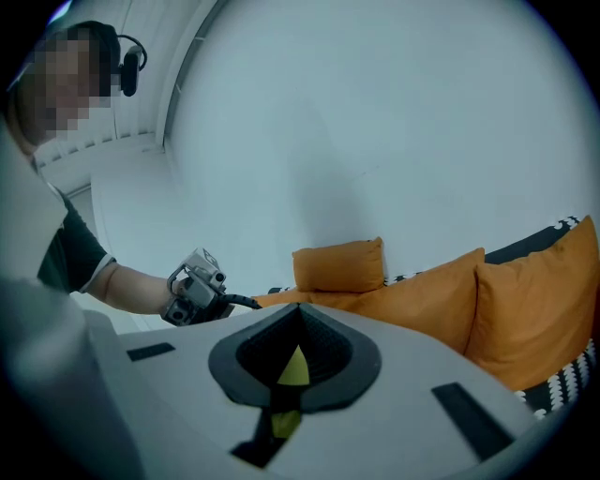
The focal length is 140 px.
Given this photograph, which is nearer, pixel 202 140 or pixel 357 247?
pixel 357 247

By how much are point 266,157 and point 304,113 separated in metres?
0.19

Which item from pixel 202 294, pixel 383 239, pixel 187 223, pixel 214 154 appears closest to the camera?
pixel 202 294

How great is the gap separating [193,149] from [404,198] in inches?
46.03

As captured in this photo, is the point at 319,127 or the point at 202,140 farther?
the point at 202,140

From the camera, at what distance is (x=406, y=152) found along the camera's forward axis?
0.25 m

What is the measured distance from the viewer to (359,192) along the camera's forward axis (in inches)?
13.65

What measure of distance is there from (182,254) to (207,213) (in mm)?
579

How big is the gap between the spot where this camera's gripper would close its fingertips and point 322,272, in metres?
0.30

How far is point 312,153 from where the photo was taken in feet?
1.22

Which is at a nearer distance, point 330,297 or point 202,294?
point 202,294

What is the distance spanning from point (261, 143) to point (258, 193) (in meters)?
0.19

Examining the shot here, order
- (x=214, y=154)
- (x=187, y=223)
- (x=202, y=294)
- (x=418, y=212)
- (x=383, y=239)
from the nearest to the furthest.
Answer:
1. (x=202, y=294)
2. (x=418, y=212)
3. (x=383, y=239)
4. (x=214, y=154)
5. (x=187, y=223)

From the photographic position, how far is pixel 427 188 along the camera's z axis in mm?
254

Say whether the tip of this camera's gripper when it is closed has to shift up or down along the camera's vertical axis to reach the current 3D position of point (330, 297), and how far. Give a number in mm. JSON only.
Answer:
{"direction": "down", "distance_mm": 113}

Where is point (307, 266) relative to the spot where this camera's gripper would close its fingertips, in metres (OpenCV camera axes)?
(0.022, 0.033, 0.321)

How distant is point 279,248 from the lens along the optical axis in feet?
1.90

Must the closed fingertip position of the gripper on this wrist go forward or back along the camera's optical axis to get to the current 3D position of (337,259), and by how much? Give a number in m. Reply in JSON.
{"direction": "forward", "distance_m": 0.271}

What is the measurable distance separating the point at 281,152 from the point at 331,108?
0.665 feet

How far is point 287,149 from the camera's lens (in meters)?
0.41

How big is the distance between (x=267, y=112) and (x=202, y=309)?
1.909 ft

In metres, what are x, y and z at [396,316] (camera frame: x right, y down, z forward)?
(0.199, 0.164, 0.246)

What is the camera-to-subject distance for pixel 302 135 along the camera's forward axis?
365 mm

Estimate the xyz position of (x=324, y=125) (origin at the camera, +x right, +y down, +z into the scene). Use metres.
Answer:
(0.062, -0.307, 0.321)

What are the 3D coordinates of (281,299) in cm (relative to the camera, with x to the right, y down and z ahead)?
(-8.3, 24.9, 55.1)

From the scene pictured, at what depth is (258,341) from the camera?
6.5cm

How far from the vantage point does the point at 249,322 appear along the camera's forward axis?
0.07 metres
